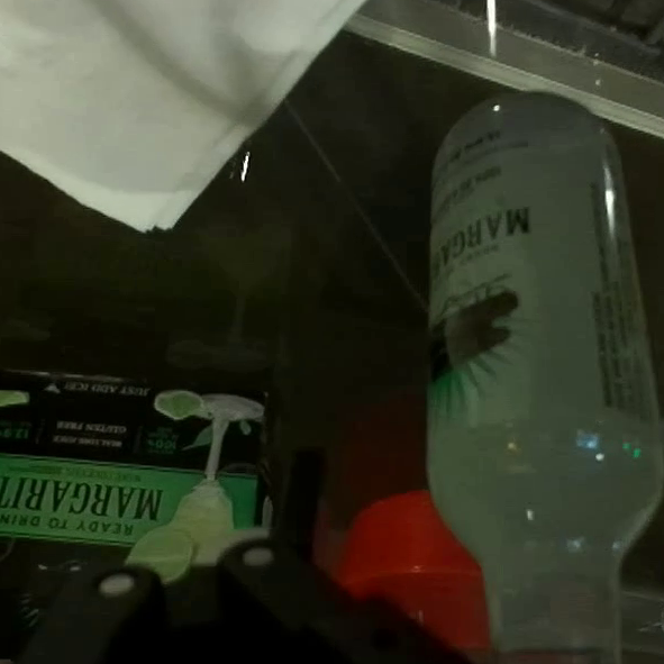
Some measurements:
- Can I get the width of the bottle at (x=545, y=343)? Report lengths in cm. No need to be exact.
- 4 cm.
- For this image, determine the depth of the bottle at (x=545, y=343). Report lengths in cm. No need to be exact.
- 16 cm.
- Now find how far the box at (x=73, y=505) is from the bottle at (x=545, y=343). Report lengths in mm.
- 199 mm.
